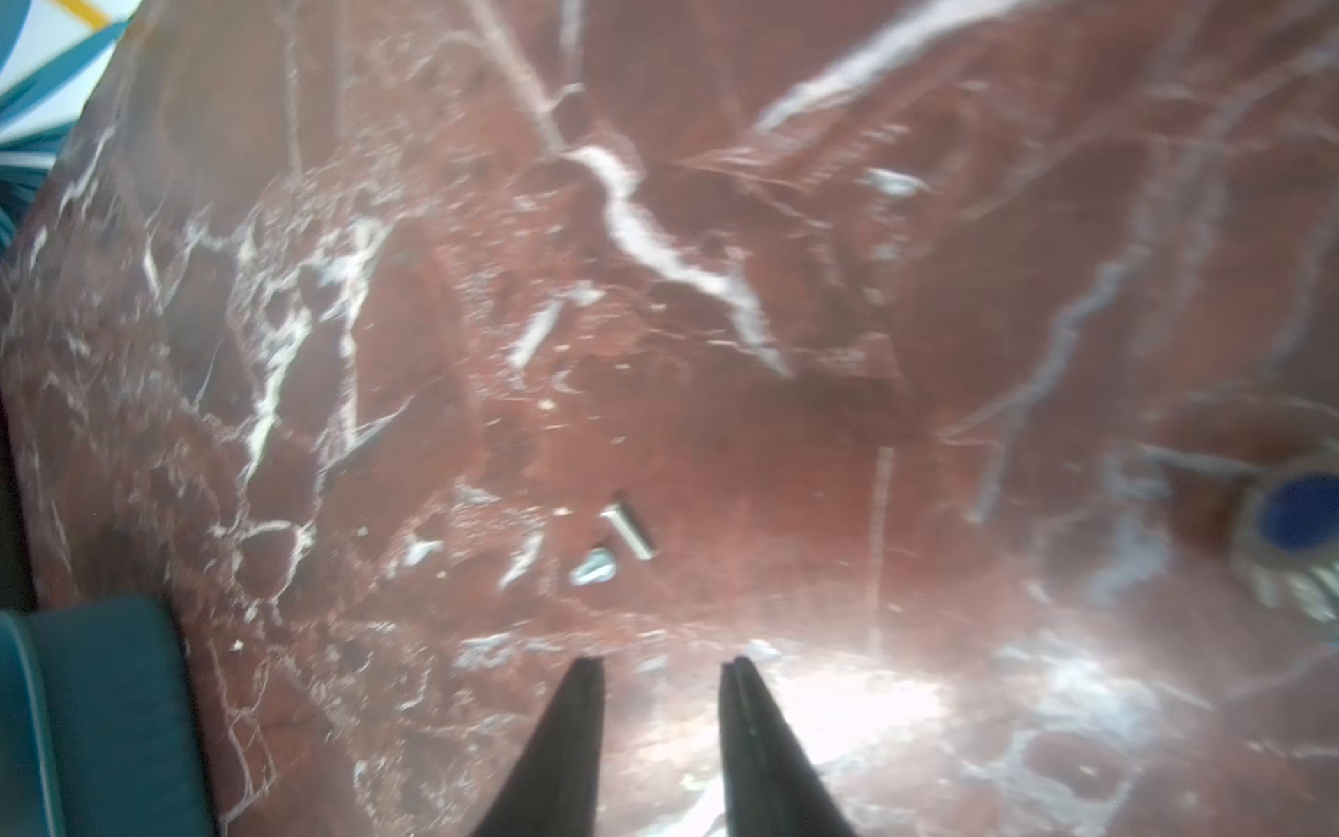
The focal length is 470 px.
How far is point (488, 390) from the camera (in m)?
0.202
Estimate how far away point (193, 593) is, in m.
0.314
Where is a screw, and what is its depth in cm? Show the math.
Pixel: (616, 513)
Opposite edges: (609, 505), (653, 557)
Size in pixels = sqrt((653 - 609)^2 + (557 - 505)^2) = 68 px
Real size ≈ 2.4 cm
Distance = focal length * real size / size in pixels = 470 * 2.4 / 68 = 16.6 cm
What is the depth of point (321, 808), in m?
0.261
